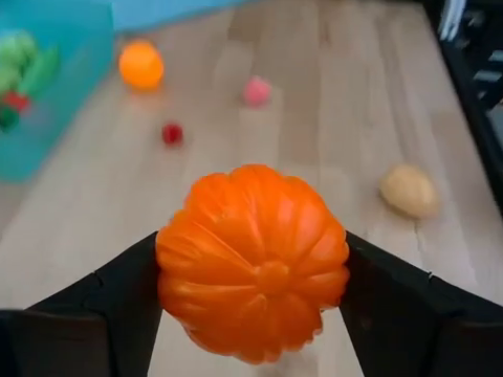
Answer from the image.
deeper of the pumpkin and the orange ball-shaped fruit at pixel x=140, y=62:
The orange ball-shaped fruit.
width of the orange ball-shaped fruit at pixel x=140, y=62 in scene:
52 millimeters.
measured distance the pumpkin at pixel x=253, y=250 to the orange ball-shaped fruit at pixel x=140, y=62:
369 millimeters.
